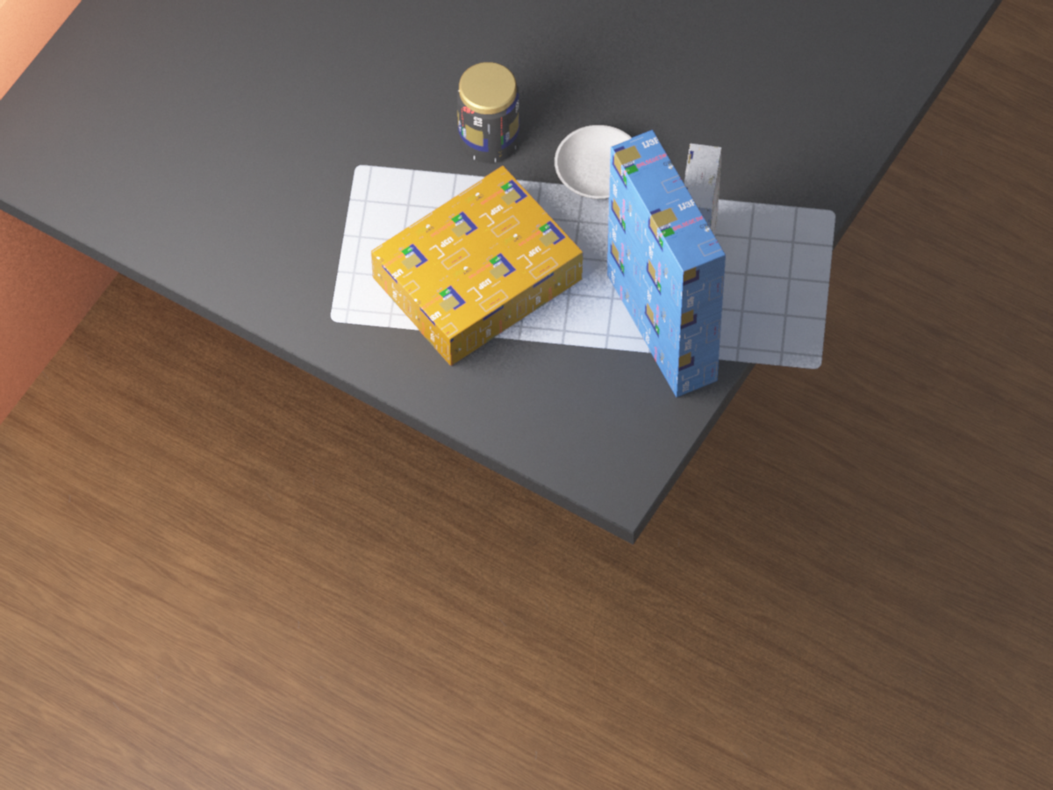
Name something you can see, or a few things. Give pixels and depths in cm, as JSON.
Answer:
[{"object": "box", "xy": [665, 262], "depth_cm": 498.8}]

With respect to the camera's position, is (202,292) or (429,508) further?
(429,508)

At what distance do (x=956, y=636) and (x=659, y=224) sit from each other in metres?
1.033

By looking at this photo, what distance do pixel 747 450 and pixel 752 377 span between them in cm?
12.0

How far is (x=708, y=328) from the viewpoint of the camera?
199.70 inches

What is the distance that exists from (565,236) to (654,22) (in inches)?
15.64

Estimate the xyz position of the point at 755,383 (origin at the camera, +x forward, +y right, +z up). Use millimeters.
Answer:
(5945, 325, 17)

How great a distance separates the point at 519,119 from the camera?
5.330 m

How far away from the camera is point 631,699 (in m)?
5.692

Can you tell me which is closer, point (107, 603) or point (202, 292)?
point (202, 292)

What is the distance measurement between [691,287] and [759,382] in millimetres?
991

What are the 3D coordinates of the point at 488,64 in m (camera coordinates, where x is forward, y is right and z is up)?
(5.287, -0.048, 0.416)

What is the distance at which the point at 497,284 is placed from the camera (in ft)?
17.022

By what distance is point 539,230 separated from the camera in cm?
522.9

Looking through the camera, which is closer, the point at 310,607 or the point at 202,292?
the point at 202,292

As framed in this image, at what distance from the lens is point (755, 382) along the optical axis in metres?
5.946

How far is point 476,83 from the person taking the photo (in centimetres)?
527.3

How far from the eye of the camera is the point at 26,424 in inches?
232.89
